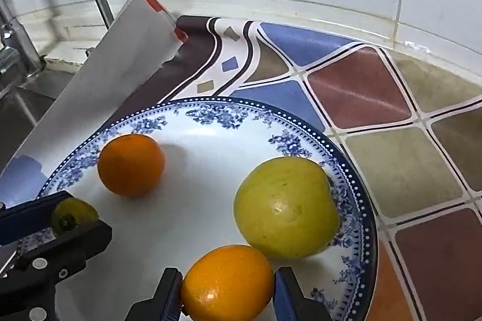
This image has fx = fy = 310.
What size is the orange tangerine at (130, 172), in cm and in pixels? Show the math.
Physical size ≈ 4.0 cm
Endpoints: (130, 133), (130, 198)
Size in pixels = 198 - 133 = 65 px
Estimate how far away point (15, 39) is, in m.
0.340
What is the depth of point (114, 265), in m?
0.166
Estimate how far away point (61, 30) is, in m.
0.407
